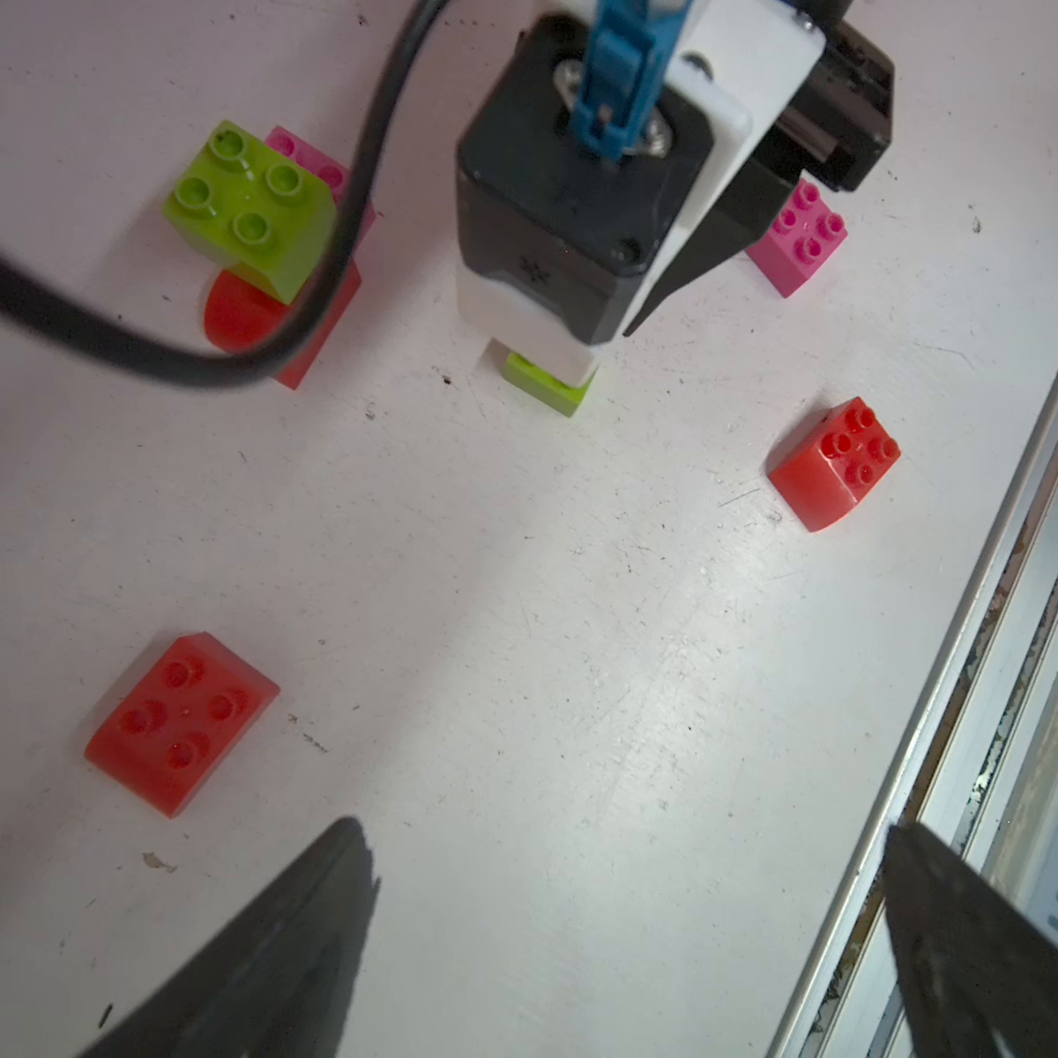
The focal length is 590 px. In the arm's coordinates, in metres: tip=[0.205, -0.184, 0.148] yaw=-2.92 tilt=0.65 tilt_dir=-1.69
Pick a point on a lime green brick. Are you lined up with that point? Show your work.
Lime green brick: at (248, 205)
Where the gripper would land if it went straight down: (528, 713)
Offset right in the picture ~ -0.088 m
Offset up in the picture ~ 0.142 m
Picture right, in the arm's axes = (cos(yaw), sin(yaw)) = (cos(-2.92), sin(-2.92)) = (-0.976, -0.220)
Picture up, in the arm's axes = (-sin(yaw), cos(yaw)) = (0.220, -0.976)
Move = offset right * picture right + offset up * picture up = -0.088 * (-0.976, -0.220) + 0.142 * (0.220, -0.976) = (0.117, -0.119) m
Target = tip + move = (0.205, -0.184) + (0.117, -0.119) = (0.322, -0.303) m
Distance to move = sqrt(0.117**2 + (-0.119)**2) = 0.167 m
Lined up (within 0.02 m)? 0.167 >= 0.02, so no
